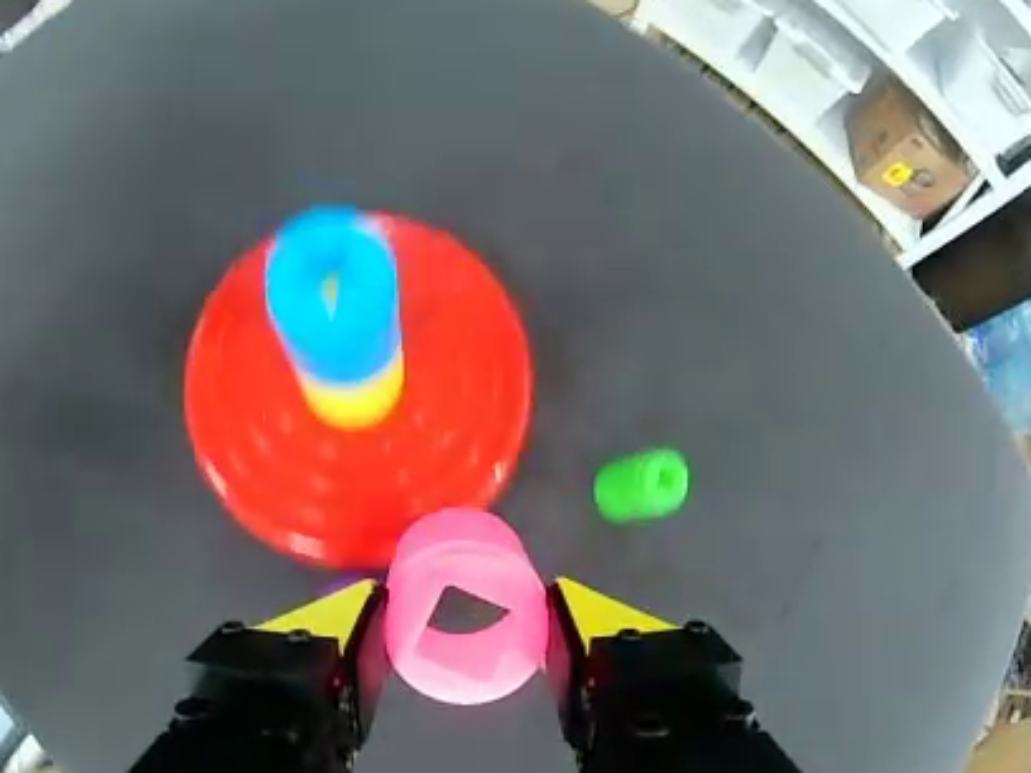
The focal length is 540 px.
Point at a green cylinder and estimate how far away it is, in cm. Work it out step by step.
Location: (638, 486)
Edges: (634, 456), (650, 518)
Apparent span = √((650 − 634)² + (518 − 456)²) = 64 px
Actual span ≈ 2.9 cm
Depth = focal length × actual span ÷ apparent span = 540 × 2.9 ÷ 64 = 24.5 cm
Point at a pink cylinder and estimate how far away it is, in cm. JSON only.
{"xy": [448, 670], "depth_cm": 9.1}
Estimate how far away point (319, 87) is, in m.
0.30
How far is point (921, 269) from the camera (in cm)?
127.8
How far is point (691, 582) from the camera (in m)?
0.26
